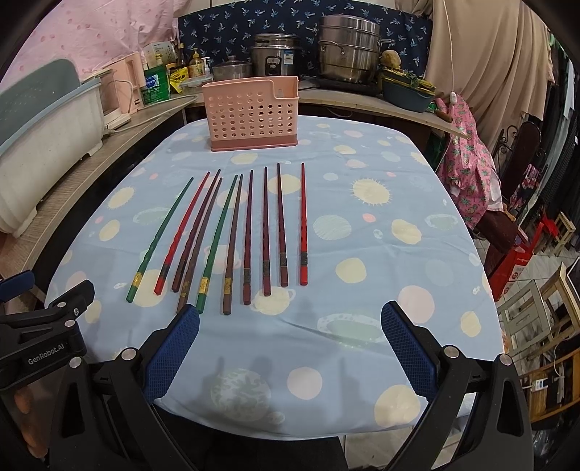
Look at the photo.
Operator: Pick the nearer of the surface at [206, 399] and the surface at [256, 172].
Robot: the surface at [206, 399]
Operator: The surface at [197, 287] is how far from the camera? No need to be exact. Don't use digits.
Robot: two hundred twenty-six millimetres
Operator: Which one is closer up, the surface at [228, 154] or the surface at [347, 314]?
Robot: the surface at [347, 314]
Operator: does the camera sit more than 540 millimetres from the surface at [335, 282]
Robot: no
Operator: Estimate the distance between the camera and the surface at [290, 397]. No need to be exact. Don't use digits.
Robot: one hundred fifty-six millimetres
